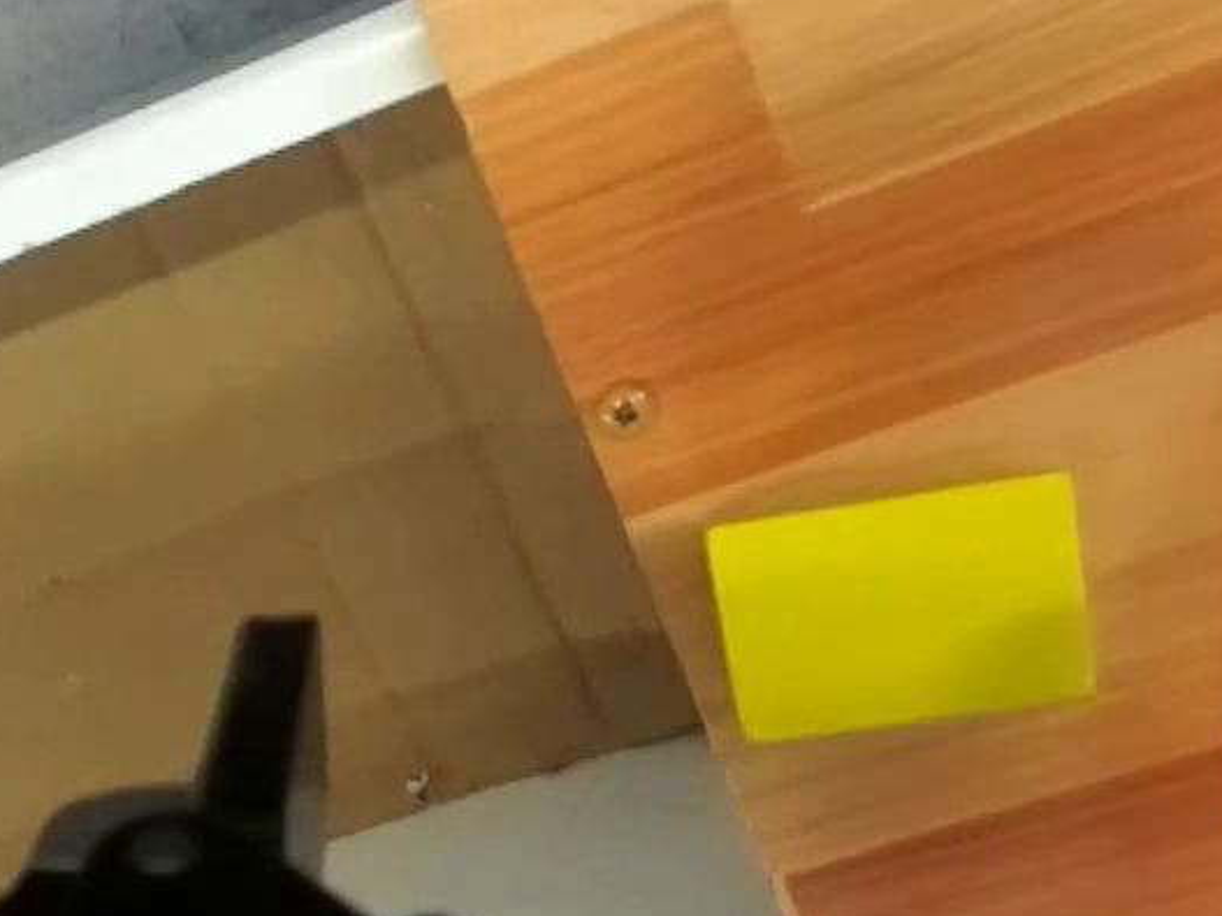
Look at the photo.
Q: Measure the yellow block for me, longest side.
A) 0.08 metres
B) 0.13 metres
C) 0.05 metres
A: C) 0.05 metres
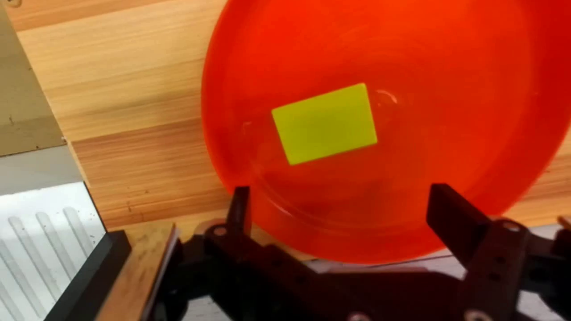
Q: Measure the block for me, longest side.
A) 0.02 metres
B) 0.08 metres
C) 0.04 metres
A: C) 0.04 metres
